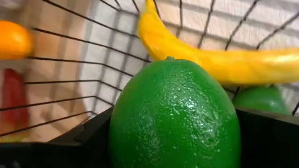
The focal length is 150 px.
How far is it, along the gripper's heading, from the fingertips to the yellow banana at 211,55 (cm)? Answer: Around 3.8 centimetres forward.
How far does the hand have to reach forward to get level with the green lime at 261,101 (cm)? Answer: Roughly 2.0 centimetres ahead of the tips.
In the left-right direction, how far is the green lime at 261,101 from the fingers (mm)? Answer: About 84 millimetres right, I think.
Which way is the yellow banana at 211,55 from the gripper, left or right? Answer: Right.
